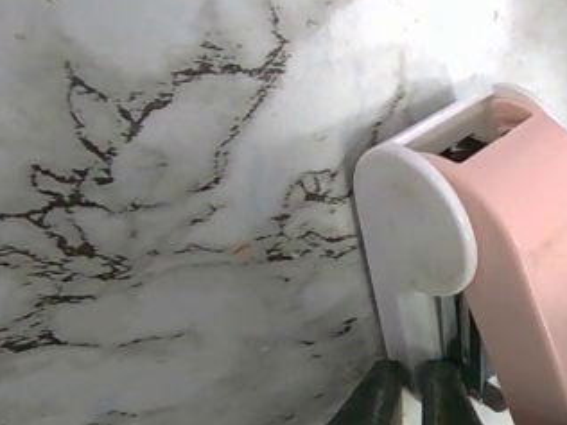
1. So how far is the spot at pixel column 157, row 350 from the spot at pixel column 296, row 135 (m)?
0.039 m
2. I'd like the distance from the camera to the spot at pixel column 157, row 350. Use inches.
4.8 in
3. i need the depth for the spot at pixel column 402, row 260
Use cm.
12.6 cm
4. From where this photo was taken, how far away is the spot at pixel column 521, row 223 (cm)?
10.6 cm
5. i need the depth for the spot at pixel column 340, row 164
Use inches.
5.0 in
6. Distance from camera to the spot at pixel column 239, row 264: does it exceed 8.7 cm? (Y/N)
Y
